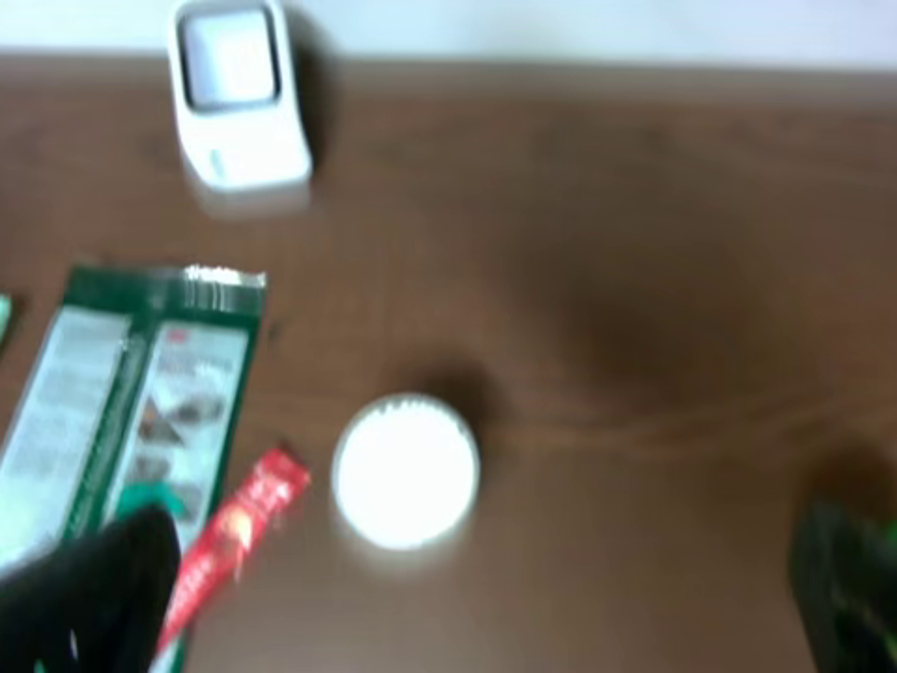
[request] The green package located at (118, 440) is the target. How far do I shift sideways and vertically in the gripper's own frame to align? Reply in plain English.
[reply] You'd move 238 mm to the left and 157 mm down.
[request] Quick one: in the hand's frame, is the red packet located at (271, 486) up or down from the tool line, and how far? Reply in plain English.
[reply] For the arm to point straight at the red packet located at (271, 486), its up/down shift in the gripper's frame is 186 mm down.
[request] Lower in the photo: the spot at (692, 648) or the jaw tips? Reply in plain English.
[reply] In the photo, the spot at (692, 648) appears lower than the jaw tips.
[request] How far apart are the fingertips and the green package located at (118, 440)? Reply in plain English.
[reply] Looks like 385 mm.
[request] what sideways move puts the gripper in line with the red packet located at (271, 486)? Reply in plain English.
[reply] From here, 136 mm to the left.
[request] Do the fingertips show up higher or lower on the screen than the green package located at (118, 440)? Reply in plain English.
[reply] In the photo, the fingertips appear lower than the green package located at (118, 440).
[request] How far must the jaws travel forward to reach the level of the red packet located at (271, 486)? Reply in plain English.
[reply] It's 247 mm.
